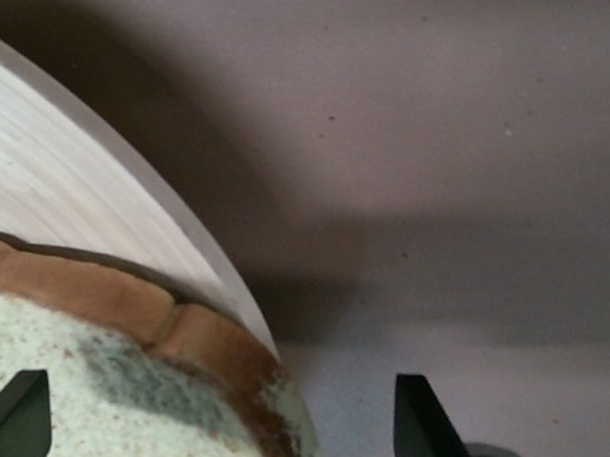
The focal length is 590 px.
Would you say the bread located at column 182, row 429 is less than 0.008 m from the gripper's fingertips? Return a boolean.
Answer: False
